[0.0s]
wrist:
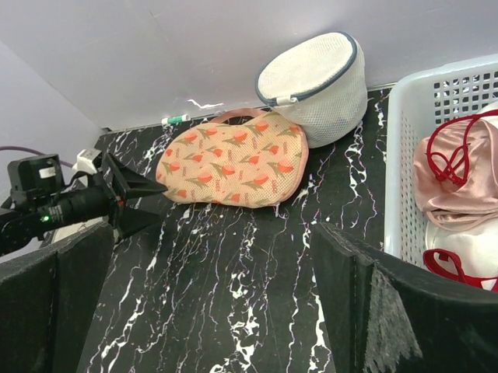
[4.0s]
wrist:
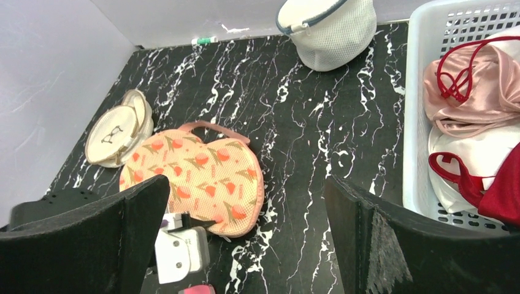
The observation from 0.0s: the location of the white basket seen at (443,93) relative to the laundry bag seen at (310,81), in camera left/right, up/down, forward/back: 16.0 cm right, 3.1 cm down and 5.4 cm back
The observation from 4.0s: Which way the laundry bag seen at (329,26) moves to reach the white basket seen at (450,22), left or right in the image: right.
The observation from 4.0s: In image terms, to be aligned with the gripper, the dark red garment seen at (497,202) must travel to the left.
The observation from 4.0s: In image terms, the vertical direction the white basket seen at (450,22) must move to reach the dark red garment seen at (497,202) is down.
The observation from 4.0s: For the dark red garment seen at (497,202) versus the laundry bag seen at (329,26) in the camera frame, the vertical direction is down.
